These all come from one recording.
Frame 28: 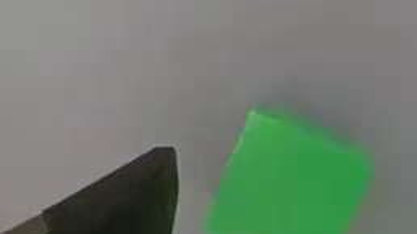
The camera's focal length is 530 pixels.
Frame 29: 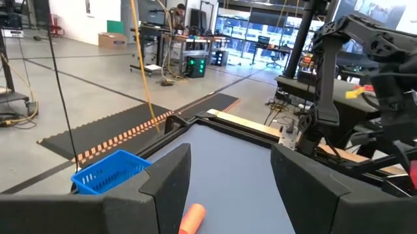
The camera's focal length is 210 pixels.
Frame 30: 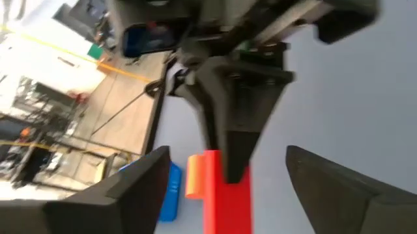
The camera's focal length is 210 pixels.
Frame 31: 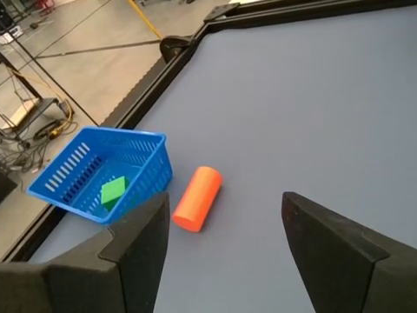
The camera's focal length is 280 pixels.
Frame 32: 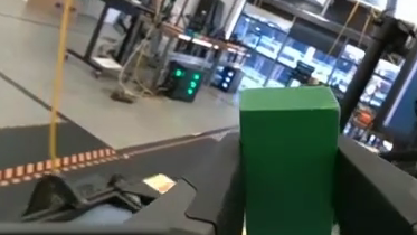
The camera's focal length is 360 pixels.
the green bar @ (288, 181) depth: 102 millimetres
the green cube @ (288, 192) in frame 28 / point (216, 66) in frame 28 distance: 45 millimetres
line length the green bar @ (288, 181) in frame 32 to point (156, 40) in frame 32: 5104 millimetres
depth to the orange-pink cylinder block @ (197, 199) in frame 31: 272 millimetres
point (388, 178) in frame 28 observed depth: 140 millimetres
